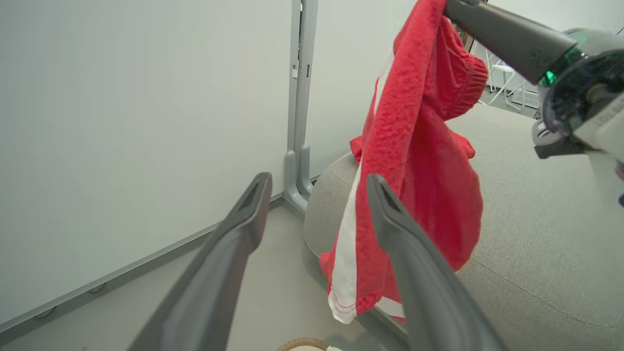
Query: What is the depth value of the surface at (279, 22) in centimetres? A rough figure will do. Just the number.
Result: 57
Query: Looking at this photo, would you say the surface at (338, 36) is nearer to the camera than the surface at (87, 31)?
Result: no
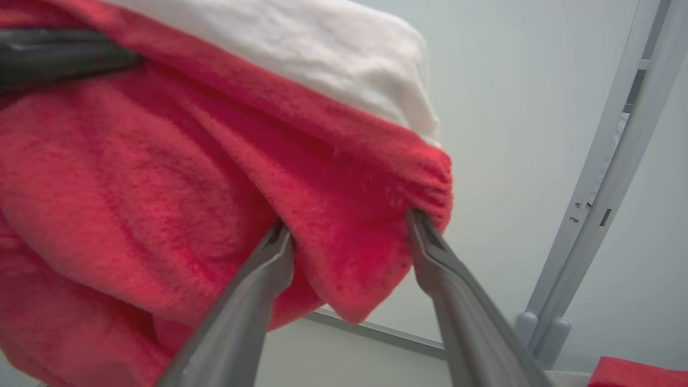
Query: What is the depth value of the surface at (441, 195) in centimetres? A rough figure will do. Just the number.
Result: 10
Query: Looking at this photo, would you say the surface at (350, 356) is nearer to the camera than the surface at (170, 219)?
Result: no
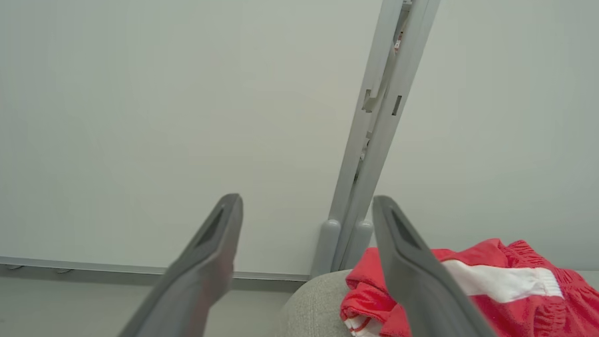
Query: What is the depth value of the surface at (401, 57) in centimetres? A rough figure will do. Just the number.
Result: 53
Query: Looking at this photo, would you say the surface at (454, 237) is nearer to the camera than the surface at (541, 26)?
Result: no
